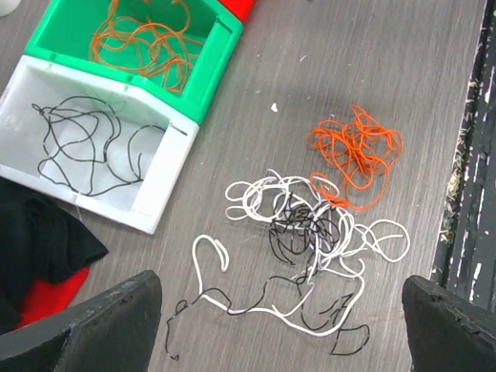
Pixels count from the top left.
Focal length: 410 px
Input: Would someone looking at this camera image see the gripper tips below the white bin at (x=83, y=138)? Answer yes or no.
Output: yes
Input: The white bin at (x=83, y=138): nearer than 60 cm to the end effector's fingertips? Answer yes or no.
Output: yes
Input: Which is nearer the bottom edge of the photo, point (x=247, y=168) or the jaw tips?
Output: the jaw tips
